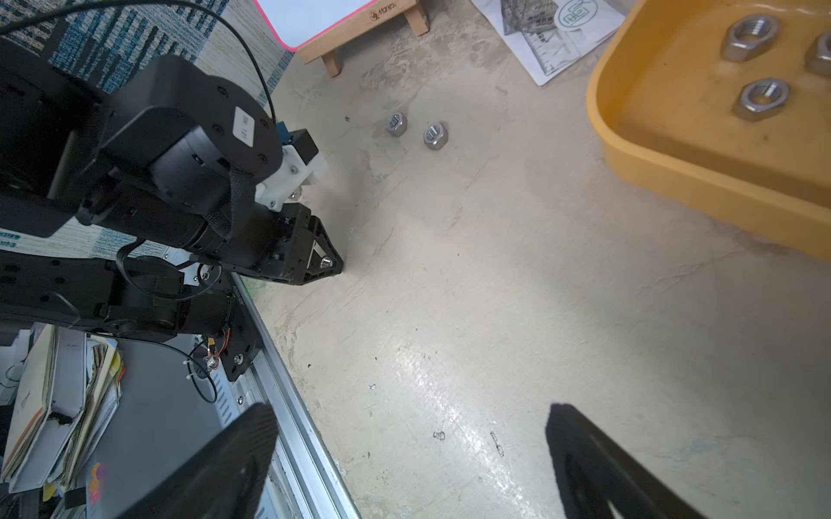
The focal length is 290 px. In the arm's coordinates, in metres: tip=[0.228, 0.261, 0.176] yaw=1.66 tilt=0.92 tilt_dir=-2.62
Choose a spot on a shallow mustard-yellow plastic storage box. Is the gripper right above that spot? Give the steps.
Shallow mustard-yellow plastic storage box: at (742, 170)
Where the gripper would land: (513, 392)
Error right in the picture ≈ 0.162 m
Error up in the picture ≈ 0.132 m
Picture right, in the arm's axes = (cos(yaw), sin(yaw)) = (cos(1.66), sin(1.66)) = (-0.089, 0.996)
Picture up, in the arm's axes = (-sin(yaw), cos(yaw)) = (-0.996, -0.089)
Move = error right × picture right + error up × picture up = 0.162 × (-0.089, 0.996) + 0.132 × (-0.996, -0.089) = (-0.146, 0.150) m
Goal = tip + move = (0.228, 0.261) + (-0.146, 0.150) = (0.082, 0.411) m
Length of the move = √((-0.146)² + 0.150²) = 0.209 m
Lined up (within 0.02 m)? 0.209 ≥ 0.02, so no
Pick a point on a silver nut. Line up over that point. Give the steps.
Silver nut: at (434, 134)
Where the gripper would land: (513, 392)
Error right in the picture ≈ -0.055 m
Error up in the picture ≈ 0.246 m
Picture right, in the arm's axes = (cos(yaw), sin(yaw)) = (cos(1.66), sin(1.66)) = (-0.089, 0.996)
Picture up, in the arm's axes = (-sin(yaw), cos(yaw)) = (-0.996, -0.089)
Move = error right × picture right + error up × picture up = -0.055 × (-0.089, 0.996) + 0.246 × (-0.996, -0.089) = (-0.240, -0.077) m
Goal = tip + move = (0.228, 0.261) + (-0.240, -0.077) = (-0.012, 0.184) m
Length of the move = √((-0.240)² + (-0.077)²) = 0.252 m
Lined up before the move (within 0.02 m)? 0.252 ≥ 0.02, so no
